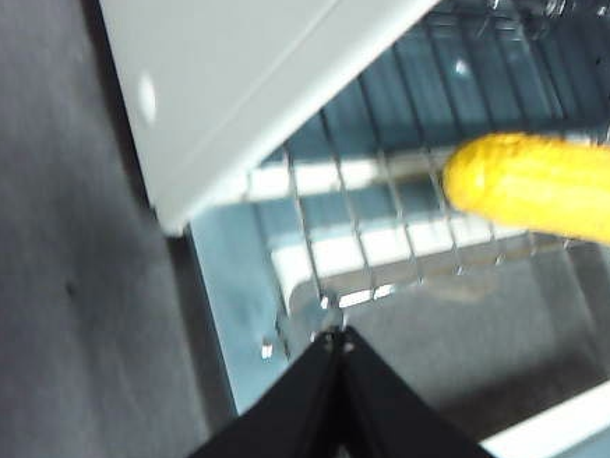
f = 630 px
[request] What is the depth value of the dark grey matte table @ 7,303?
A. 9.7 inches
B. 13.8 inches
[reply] A
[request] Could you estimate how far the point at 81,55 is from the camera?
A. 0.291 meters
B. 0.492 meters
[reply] A
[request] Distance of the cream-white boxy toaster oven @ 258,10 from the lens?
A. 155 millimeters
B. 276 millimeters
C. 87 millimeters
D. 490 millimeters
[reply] A
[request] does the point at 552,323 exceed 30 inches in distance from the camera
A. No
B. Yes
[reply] A
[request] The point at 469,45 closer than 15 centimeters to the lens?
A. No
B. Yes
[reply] A
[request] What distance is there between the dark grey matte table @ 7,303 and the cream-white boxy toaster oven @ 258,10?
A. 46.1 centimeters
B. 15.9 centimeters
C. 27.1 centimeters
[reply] B
